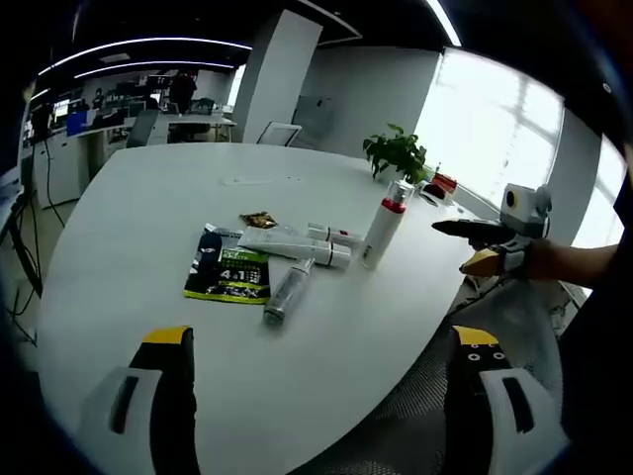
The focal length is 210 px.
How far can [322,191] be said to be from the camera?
674 mm

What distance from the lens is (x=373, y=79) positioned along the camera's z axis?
2400 mm

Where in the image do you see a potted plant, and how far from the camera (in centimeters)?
(398, 154), 97.1 centimeters

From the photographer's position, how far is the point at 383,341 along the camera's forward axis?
253 millimetres

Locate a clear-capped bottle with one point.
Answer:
[287,291]

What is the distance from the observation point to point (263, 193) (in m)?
0.54

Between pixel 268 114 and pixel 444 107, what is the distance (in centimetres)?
239.8

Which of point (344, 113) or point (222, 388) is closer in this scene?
point (222, 388)

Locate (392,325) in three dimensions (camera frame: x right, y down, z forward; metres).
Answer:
(0.106, 0.132, 0.282)

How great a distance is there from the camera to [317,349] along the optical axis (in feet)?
0.72

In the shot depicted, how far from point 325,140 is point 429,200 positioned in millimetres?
2552

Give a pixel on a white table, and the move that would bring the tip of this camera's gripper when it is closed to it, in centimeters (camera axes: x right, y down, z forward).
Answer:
(148, 218), offset (-33.8, -8.7, 18.3)

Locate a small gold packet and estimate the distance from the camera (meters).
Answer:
(258, 221), 0.413 meters

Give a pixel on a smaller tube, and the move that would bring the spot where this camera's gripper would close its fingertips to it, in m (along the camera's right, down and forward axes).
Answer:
[334,234], offset (0.028, -0.056, 0.275)

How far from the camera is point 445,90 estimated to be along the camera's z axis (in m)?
1.81

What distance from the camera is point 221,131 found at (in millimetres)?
2886

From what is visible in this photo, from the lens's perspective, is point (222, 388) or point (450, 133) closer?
point (222, 388)

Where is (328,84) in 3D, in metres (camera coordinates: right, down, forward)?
(0.128, -2.637, 2.929)

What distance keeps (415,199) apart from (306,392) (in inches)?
42.78

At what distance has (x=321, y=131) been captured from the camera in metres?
3.22

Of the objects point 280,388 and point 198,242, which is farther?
point 198,242

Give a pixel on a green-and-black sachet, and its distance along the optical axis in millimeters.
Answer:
(229, 268), 281 millimeters

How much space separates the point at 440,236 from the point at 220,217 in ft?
2.34
